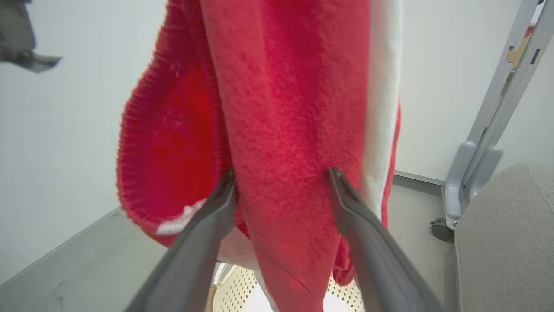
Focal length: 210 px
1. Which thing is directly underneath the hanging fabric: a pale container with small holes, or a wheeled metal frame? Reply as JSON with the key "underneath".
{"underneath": "a pale container with small holes"}
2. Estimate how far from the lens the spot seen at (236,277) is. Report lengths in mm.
457 mm or so.
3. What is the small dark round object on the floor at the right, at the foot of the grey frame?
It is a caster wheel.
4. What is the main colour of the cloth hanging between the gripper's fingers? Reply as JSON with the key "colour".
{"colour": "red"}
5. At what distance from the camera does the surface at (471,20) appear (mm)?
493 mm from the camera.
